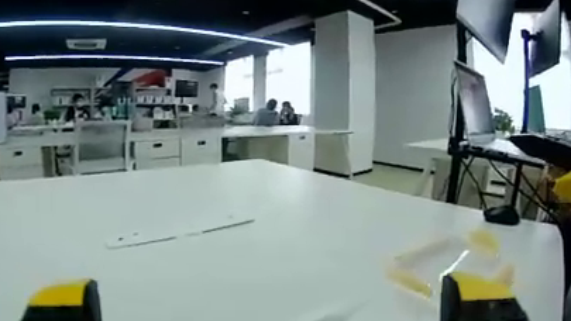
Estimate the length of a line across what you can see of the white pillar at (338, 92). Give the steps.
Actual size ≈ 100.7 cm
Opposite edges: (313, 92), (374, 92)
Apparent size = 374 - 313 = 61 px
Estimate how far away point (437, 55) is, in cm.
428.6
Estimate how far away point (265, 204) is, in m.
0.70
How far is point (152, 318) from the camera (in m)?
0.27
